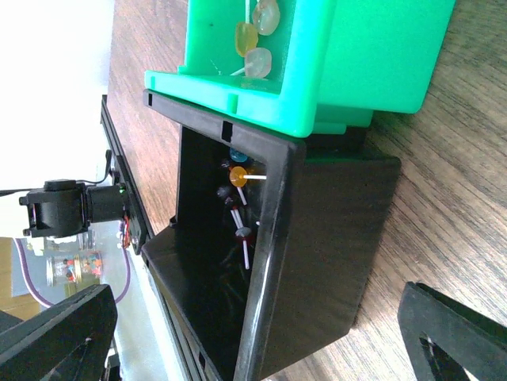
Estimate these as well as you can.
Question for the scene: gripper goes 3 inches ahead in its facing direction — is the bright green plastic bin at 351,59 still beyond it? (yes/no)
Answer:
no
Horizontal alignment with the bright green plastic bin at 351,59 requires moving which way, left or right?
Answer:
right
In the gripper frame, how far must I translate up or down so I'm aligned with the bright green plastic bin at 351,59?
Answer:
up: 2.7 inches
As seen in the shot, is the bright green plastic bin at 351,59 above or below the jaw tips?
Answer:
above
